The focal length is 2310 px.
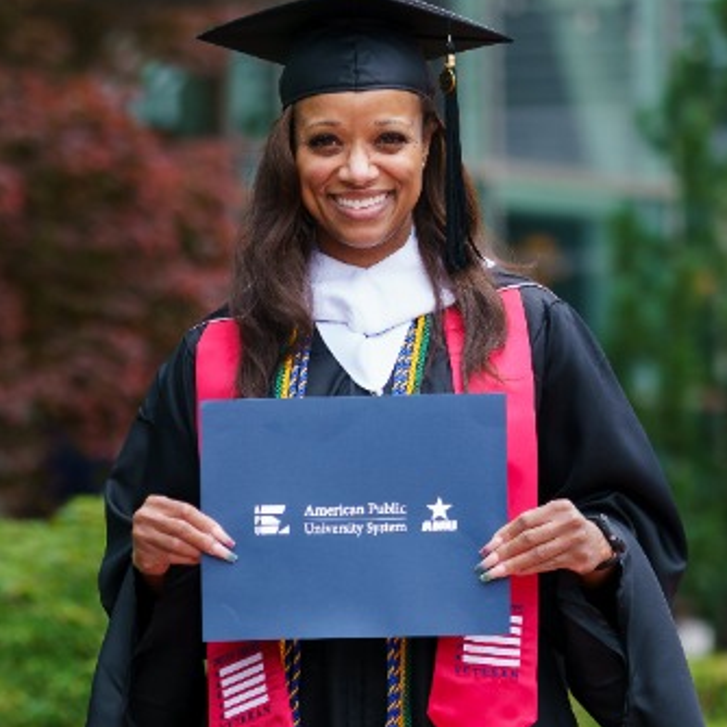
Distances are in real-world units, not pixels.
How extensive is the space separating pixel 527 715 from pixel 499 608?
0.51ft

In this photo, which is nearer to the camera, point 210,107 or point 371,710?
point 371,710

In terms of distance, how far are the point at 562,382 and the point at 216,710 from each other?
0.60 meters

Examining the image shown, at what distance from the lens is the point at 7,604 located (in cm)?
653

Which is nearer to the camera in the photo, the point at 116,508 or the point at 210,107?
the point at 116,508

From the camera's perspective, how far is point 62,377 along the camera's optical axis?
31.9 ft

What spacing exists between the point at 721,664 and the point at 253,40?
684 cm

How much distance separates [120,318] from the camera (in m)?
9.96

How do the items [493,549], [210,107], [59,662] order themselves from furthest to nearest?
[210,107], [59,662], [493,549]

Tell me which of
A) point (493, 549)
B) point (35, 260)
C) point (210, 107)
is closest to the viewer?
point (493, 549)

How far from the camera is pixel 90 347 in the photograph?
32.3ft

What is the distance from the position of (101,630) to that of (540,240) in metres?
11.7

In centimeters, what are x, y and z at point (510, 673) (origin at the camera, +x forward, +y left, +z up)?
(282, -18, -38)

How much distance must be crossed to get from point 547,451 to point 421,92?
0.50 metres

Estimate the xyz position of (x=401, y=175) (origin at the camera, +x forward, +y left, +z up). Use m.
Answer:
(2.95, -0.05, 0.24)

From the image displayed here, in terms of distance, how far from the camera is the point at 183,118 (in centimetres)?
1632

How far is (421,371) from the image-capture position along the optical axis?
2.92 m

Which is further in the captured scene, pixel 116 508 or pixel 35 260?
pixel 35 260

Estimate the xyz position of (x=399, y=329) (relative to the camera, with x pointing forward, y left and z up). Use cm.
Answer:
(295, -5, 4)

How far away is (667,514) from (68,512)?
12.7 feet

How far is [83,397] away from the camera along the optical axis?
977 centimetres

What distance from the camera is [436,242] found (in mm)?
3040

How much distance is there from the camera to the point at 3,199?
9.43m
